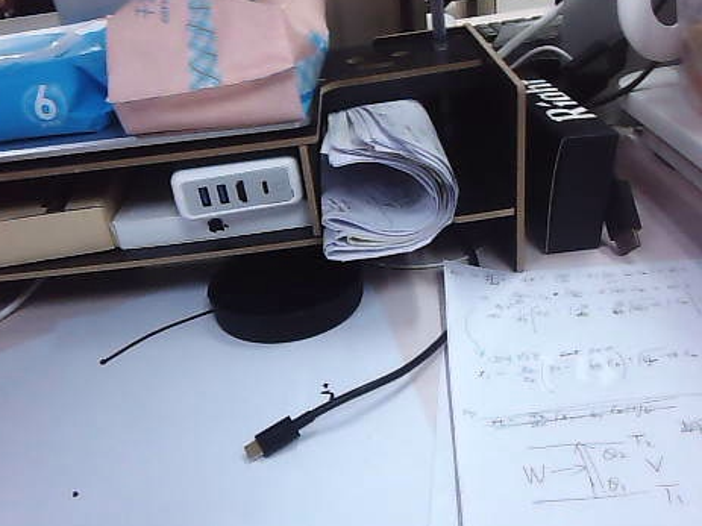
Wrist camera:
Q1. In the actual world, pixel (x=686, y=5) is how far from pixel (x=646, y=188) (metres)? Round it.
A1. Approx. 0.14 metres

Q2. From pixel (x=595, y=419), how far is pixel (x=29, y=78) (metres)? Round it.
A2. Approx. 0.36 metres

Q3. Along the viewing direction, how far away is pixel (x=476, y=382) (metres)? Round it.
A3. Approx. 0.35 metres

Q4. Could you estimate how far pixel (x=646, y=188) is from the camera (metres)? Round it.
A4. Approx. 0.54 metres

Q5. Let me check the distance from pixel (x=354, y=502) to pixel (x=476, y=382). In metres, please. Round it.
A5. Approx. 0.10 metres

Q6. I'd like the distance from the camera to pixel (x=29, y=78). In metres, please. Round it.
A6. Approx. 0.40 metres

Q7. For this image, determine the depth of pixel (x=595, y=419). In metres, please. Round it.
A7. Approx. 0.32 metres

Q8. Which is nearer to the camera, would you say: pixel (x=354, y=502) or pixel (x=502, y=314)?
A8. Pixel (x=354, y=502)

